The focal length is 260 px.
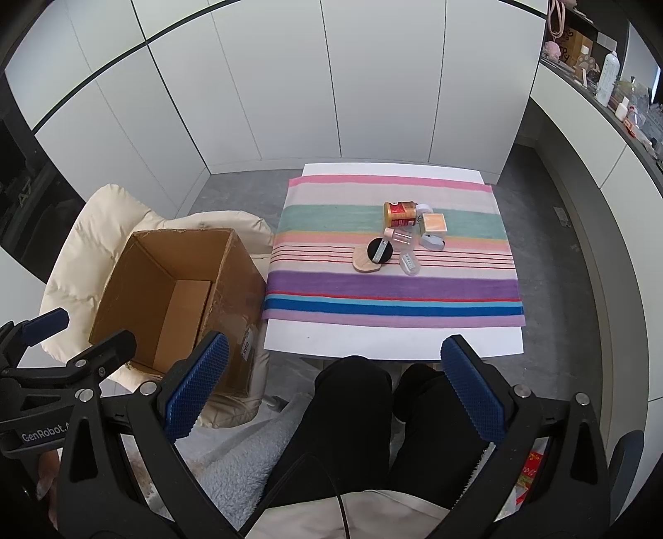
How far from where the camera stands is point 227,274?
0.394 m

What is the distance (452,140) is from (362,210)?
32.14 inches

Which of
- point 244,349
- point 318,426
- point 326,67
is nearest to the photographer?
point 318,426

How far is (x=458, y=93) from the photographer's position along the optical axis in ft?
2.715

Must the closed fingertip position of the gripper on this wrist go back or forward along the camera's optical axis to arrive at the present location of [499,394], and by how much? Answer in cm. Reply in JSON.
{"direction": "back", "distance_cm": 6.5}

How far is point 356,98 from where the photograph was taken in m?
0.965

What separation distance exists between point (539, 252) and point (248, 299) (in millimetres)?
1306

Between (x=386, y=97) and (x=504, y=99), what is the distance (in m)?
0.552

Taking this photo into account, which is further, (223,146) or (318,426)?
(223,146)

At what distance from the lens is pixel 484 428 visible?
65 mm

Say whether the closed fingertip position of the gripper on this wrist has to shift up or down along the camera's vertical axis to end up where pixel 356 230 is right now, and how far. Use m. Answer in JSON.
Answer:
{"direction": "up", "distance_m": 0.111}

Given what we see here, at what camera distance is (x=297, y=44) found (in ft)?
2.481

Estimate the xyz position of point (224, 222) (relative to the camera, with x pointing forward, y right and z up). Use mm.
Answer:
(569, -259, 95)

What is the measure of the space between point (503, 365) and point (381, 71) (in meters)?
1.277

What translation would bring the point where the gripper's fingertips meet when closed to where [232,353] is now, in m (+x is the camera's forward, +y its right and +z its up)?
(0.279, -0.180, -0.125)

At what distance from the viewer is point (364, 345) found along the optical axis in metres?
0.464

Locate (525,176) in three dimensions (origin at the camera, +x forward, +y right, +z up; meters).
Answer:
(1.232, 1.239, 0.556)

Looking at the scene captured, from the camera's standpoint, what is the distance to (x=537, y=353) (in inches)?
30.00

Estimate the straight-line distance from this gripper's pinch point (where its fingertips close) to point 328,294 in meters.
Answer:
0.395

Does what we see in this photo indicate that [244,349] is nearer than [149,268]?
Yes

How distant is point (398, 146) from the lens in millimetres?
1163

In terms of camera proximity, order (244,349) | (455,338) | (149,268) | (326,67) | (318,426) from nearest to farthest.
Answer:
1. (455,338)
2. (318,426)
3. (244,349)
4. (149,268)
5. (326,67)

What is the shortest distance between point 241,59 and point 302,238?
939 millimetres

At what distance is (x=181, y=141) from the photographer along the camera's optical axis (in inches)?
46.06

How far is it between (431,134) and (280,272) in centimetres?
99.9

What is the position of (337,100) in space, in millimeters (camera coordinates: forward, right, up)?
(993, 22, 730)
